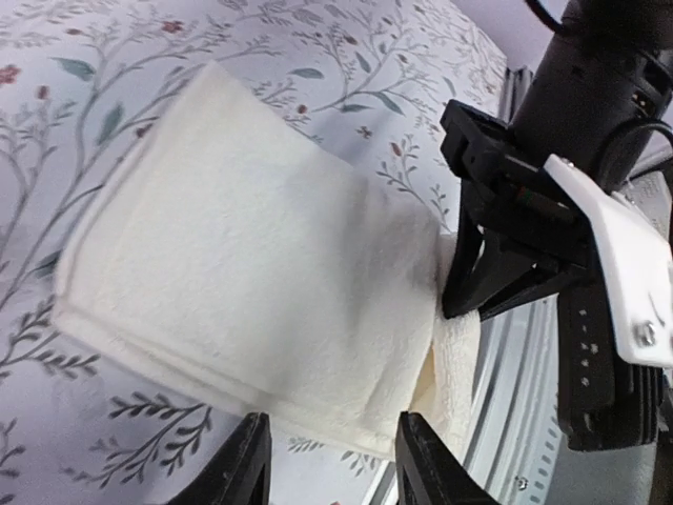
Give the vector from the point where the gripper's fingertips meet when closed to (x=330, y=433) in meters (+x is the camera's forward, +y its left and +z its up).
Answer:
(0.055, 0.001, -0.033)

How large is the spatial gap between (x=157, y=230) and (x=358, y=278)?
9.9 cm

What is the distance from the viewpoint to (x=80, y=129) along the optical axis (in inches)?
5.25

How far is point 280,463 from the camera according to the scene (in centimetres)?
13.3

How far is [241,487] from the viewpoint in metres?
0.066

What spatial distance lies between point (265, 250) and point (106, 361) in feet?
0.279

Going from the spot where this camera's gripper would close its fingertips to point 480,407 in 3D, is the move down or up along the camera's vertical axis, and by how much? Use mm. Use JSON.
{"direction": "down", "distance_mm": 49}

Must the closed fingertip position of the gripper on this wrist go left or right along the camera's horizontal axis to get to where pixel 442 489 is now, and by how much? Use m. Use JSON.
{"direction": "right", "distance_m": 0.021}

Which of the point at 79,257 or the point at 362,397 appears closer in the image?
the point at 79,257

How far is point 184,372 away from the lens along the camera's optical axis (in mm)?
128

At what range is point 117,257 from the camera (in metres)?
0.128

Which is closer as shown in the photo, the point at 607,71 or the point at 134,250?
the point at 607,71

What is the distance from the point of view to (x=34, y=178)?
4.58 inches

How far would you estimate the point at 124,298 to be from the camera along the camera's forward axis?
4.92 inches

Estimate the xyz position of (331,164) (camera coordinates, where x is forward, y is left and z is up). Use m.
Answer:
(0.201, 0.001, 0.047)

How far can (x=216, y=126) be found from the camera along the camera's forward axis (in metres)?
0.171

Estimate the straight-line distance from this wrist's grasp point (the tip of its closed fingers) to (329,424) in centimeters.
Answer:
6.3

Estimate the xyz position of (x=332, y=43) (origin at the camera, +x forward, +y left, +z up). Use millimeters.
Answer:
(245, 0, 156)

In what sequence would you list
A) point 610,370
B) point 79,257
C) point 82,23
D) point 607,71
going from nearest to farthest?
point 610,370 < point 607,71 < point 79,257 < point 82,23

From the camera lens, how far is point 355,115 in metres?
0.227

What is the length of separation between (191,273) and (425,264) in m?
0.122

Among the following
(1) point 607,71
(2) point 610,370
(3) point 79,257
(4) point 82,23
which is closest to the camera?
(2) point 610,370

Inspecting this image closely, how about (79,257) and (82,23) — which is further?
(82,23)

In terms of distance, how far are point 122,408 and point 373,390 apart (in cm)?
11.2

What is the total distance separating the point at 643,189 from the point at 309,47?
0.684 metres

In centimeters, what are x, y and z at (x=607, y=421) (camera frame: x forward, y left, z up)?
(6.5, -7.0, -4.4)

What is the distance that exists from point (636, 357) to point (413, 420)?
0.061 metres
